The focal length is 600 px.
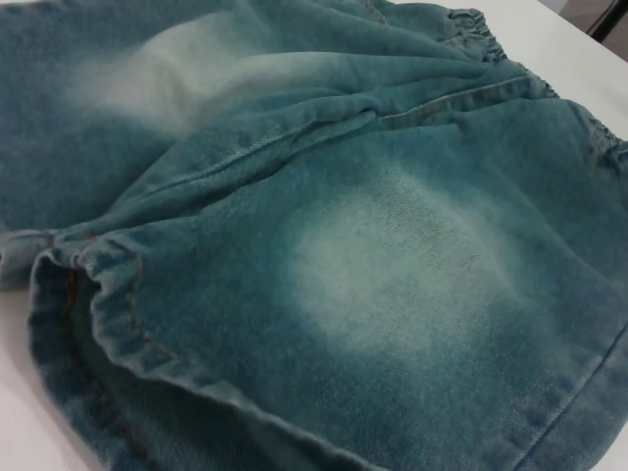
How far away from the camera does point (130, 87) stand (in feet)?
0.969

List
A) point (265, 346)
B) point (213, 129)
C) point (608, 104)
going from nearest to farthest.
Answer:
point (265, 346) < point (213, 129) < point (608, 104)

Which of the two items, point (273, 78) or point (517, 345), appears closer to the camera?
point (517, 345)

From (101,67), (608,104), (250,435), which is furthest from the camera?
(608,104)

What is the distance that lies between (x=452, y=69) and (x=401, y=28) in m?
0.082

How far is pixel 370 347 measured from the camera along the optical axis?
0.247m

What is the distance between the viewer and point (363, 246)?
28.8 centimetres

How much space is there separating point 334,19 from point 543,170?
7.06 inches

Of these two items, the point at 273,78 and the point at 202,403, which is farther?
the point at 273,78

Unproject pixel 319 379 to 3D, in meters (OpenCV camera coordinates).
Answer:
(0.004, 0.053, 0.226)

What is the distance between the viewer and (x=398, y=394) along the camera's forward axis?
23.5cm

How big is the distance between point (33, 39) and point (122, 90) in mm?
59

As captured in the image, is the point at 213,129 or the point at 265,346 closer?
the point at 265,346

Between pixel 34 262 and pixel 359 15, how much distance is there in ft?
1.197

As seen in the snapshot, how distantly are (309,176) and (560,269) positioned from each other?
157 millimetres

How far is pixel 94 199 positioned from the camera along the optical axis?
0.808 ft

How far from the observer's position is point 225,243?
238mm

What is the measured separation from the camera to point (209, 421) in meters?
0.196

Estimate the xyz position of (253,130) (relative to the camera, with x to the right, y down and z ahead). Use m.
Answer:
(-0.024, -0.048, 0.264)

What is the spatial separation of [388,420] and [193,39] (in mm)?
235

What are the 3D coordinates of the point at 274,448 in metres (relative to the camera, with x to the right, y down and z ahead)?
(-0.011, 0.070, 0.199)

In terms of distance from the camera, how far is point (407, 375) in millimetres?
243

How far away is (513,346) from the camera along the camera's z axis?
0.918 ft
